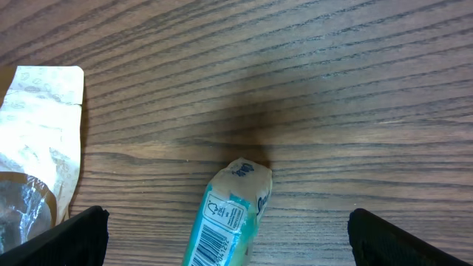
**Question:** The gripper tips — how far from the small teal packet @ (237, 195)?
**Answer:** My estimate: 10 mm.

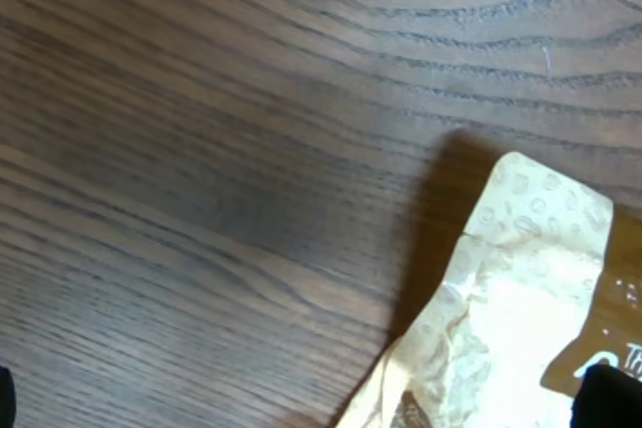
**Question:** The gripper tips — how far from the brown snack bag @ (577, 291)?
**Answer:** My estimate: 116 mm.

